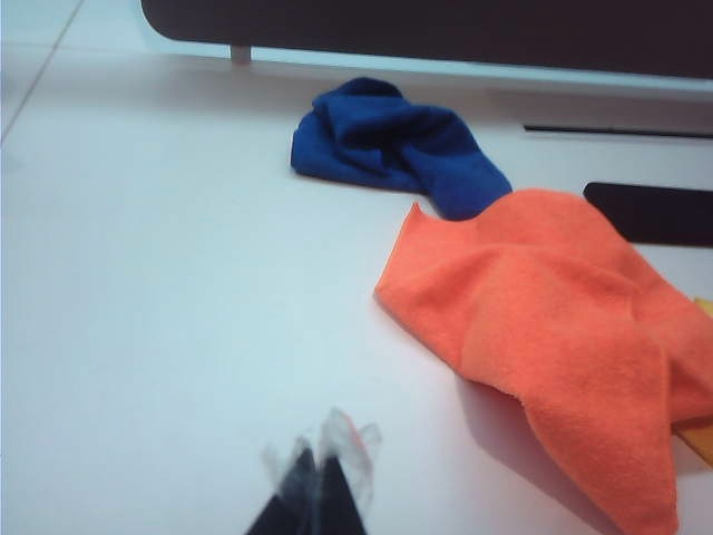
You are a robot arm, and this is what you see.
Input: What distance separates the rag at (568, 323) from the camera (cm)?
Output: Looks like 28.2 cm.
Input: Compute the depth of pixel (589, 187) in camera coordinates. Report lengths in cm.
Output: Roughly 50.2 cm from the viewpoint.
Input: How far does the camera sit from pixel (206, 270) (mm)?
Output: It's about 362 mm away.
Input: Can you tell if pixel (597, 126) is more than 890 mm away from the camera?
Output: No
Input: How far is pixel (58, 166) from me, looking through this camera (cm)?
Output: About 42.1 cm from the camera.
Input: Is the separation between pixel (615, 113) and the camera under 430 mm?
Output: No
